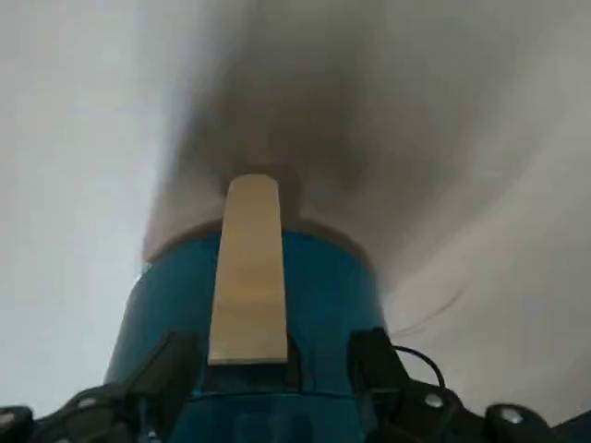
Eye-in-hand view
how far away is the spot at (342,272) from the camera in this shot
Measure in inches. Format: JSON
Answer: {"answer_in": 10.5}
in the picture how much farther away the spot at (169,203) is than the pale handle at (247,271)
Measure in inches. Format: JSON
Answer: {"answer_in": 3.2}
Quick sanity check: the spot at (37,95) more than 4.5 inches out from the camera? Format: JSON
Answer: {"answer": true}
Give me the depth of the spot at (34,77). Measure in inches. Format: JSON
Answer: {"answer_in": 7.7}
